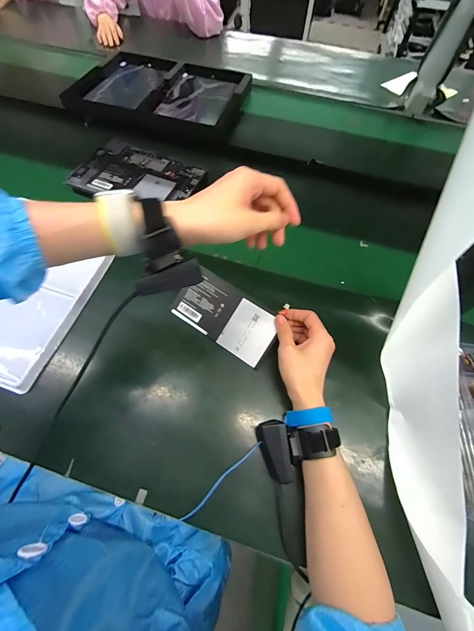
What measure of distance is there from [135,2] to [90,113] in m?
0.83

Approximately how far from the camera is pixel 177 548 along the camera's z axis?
15.24 inches

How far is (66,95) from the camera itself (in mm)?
738

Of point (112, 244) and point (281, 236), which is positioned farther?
point (281, 236)

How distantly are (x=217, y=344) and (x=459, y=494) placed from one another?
35.2 centimetres

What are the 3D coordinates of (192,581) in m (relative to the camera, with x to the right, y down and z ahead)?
(-0.062, 0.373, 0.387)

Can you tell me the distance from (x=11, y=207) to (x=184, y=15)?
1381mm

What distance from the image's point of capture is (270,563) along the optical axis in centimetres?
85.4

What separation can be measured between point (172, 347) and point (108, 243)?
223 mm

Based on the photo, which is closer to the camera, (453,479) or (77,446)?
(453,479)

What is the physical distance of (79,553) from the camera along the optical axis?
24.7 cm

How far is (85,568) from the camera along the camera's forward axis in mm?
242

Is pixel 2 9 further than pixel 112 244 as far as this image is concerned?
Yes

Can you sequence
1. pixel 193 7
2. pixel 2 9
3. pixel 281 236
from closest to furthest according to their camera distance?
1. pixel 281 236
2. pixel 193 7
3. pixel 2 9

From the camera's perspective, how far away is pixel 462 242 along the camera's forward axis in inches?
8.67

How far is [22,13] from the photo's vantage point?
47.65 inches

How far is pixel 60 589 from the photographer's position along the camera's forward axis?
0.687 feet

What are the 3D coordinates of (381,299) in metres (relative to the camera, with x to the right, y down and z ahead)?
(0.247, -0.026, 0.470)

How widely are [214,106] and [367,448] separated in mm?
849

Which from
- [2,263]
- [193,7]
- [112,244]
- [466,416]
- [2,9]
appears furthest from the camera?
[2,9]

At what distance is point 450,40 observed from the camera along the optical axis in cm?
63.5

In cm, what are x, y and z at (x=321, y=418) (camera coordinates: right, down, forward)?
(10.3, 12.5, 33.5)

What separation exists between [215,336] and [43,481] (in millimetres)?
351
